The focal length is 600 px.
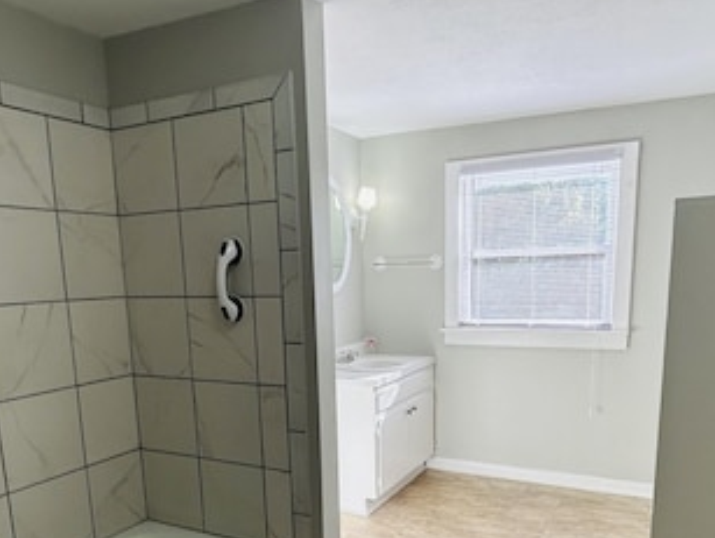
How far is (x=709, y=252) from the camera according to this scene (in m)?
1.70

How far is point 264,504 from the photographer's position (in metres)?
2.05

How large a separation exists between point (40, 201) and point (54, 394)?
64 centimetres

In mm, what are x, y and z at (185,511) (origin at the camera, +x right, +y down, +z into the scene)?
(-680, 958, 2221)

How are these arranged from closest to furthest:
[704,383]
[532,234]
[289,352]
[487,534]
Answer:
[704,383] → [289,352] → [487,534] → [532,234]

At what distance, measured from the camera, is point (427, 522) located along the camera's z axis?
3050 mm

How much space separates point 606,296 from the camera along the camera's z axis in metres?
3.48

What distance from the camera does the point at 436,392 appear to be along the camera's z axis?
12.9 feet

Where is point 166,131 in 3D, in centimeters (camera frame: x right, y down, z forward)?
(-67, -45, 222)

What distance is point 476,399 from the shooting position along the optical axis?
12.5ft

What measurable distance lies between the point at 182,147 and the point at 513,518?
8.04 feet

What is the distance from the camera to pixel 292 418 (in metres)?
2.00

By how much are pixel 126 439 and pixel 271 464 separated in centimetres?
64

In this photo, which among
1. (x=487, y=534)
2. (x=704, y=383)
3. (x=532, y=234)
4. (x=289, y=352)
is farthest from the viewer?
(x=532, y=234)

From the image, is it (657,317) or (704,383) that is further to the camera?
(657,317)

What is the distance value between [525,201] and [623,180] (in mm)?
531

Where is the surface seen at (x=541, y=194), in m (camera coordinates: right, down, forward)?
(1.07, -0.39, 3.67)

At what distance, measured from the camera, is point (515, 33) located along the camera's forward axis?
244 centimetres

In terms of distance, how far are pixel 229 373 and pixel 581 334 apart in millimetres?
2237

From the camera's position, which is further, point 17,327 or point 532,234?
point 532,234

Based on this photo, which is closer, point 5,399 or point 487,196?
point 5,399

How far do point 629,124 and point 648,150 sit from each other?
17cm

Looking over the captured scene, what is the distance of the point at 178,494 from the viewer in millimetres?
2240
